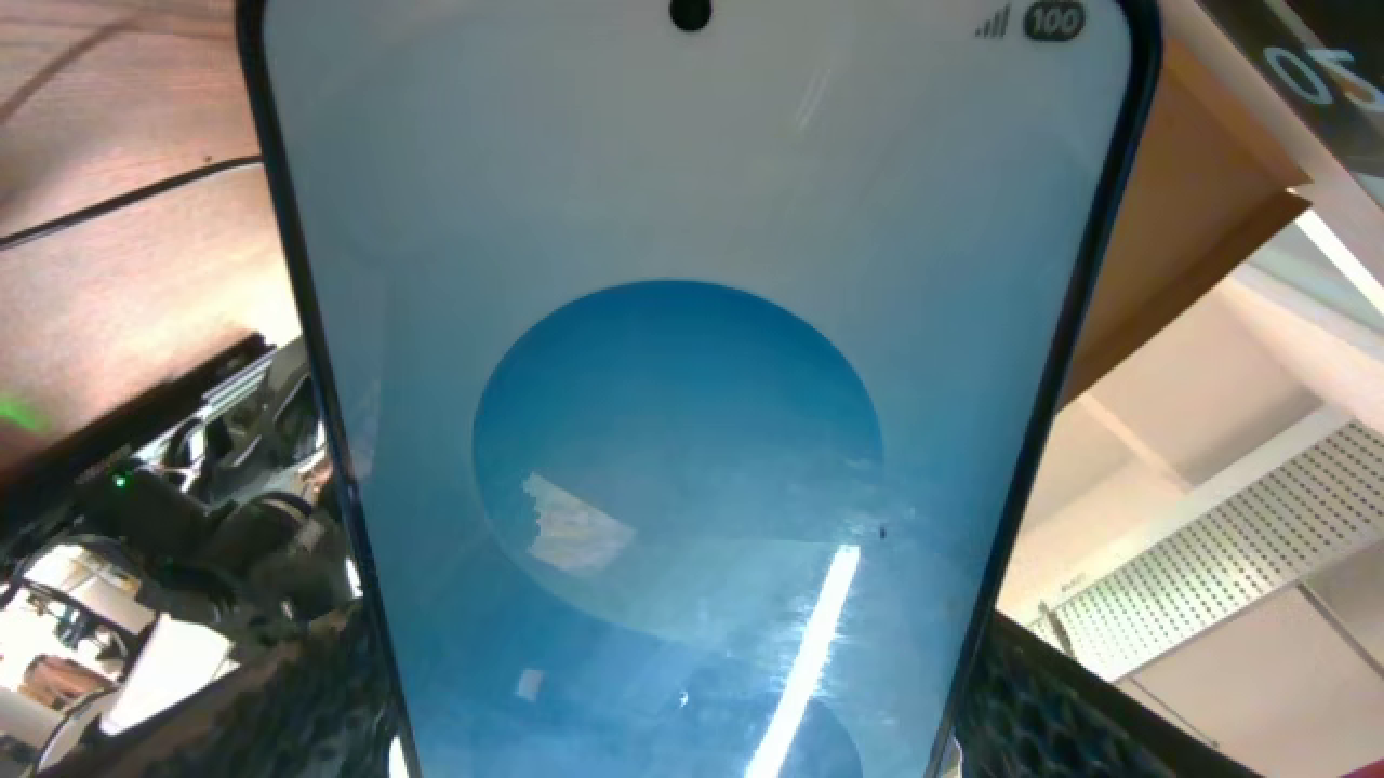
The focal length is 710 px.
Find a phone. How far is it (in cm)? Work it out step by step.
Position in the image: (695, 230)
Opposite edges: (318, 389), (1058, 389)
Apparent size = 1058 − 318 = 740 px
Real size ≈ 7.7 cm
Depth = focal length × real size / apparent size = 710 × 7.7 / 740 = 7.4 cm
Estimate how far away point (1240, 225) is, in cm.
84.5
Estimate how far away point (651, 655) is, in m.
0.09
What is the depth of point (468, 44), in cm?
6.1
